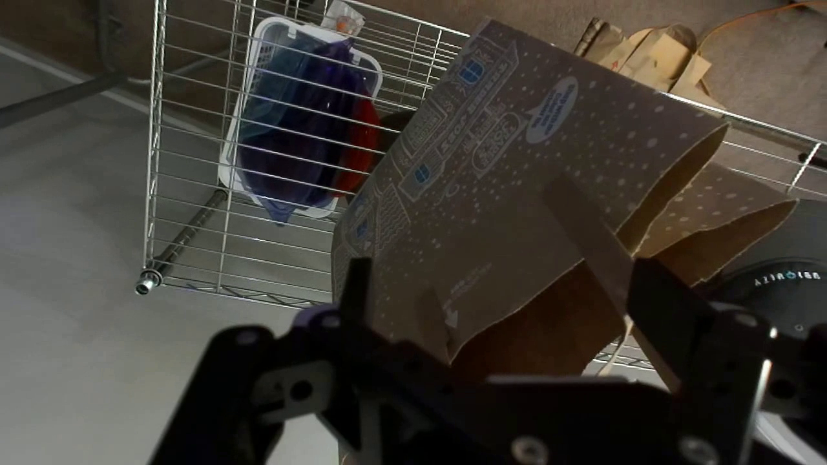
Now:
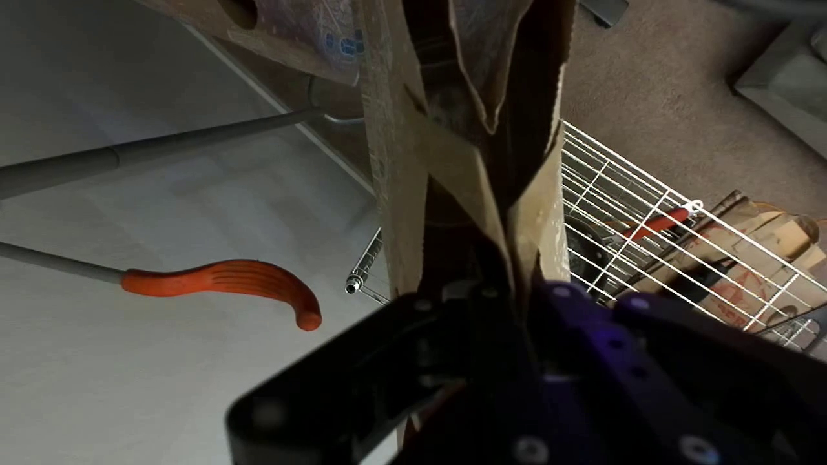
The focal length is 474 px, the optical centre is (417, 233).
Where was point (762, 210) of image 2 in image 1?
[628, 34]
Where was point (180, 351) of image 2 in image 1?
out of view
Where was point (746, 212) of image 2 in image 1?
[609, 41]
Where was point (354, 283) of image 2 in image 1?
[146, 281]
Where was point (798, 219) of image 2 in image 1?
[670, 30]
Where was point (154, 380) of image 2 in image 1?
out of view
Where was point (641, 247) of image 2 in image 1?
hidden
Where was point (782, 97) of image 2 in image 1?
out of view
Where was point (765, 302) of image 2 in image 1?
hidden
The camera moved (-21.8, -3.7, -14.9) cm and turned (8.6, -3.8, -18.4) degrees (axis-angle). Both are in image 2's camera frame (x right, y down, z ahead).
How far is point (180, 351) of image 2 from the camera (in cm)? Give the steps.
Match in image 1: out of view, so can't triangulate
Estimated depth ≈ 61.3 cm
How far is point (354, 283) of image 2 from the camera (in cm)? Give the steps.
Match in image 1: (146, 281)
Lens distortion: small
Corrected for the turn = (146, 281) rotated by (-8.6, 3.8, 18.4) degrees = (170, 268)
Parallax in x = 170 − 354 = -184 px
Pixels from centre = 170 − 417 = -247 px
Depth = (focal length × move right − pixels from centre × move ahead) / parallax = (474 × (-21.8) − (-247) × (-14.9)) / (-184) = (-10333.2 − 3680.3) / (-184) = -14013.5 / (-184) = 76.2 cm
